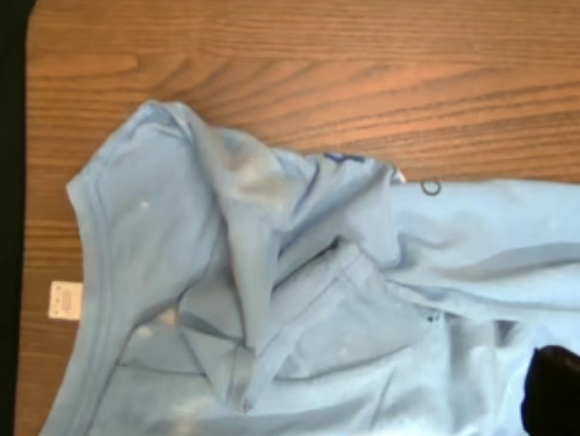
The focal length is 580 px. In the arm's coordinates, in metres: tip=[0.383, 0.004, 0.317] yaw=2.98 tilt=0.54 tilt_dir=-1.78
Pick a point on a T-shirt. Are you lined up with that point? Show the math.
T-shirt: at (324, 303)
Where the gripper would land: (237, 246)
Offset right in the image ≈ 0.060 m
Offset up in the image ≈ -0.037 m
Image right, in the arm's axes = (cos(yaw), sin(yaw)) = (cos(2.98), sin(2.98)) = (-0.987, 0.161)
Image up, in the arm's axes = (-sin(yaw), cos(yaw)) = (-0.161, -0.987)
Move = offset right × image right + offset up × image up = 0.060 × (-0.987, 0.161) + (-0.037) × (-0.161, -0.987) = (-0.053, 0.046) m
New position = tip + move = (0.383, 0.004) + (-0.053, 0.046) = (0.330, 0.050) m
Distance to move = √((-0.053)² + 0.046²) = 0.070 m
Lined up (within 0.02 m)? 0.070 ≥ 0.02, so no
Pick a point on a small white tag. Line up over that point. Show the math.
Small white tag: at (63, 290)
Where the gripper would land: (237, 246)
Offset right in the image ≈ -0.125 m
Offset up in the image ≈ -0.035 m
Image right, in the arm's axes = (cos(yaw), sin(yaw)) = (cos(2.98), sin(2.98)) = (-0.987, 0.161)
Image up, in the arm's axes = (-sin(yaw), cos(yaw)) = (-0.161, -0.987)
Move = offset right × image right + offset up × image up = -0.125 × (-0.987, 0.161) + (-0.035) × (-0.161, -0.987) = (0.129, 0.014) m
New position = tip + move = (0.383, 0.004) + (0.129, 0.014) = (0.512, 0.018) m
Distance to move = √(0.129² + 0.014²) = 0.130 m
Already lined up (within 0.02 m)? 0.130 ≥ 0.02, so no
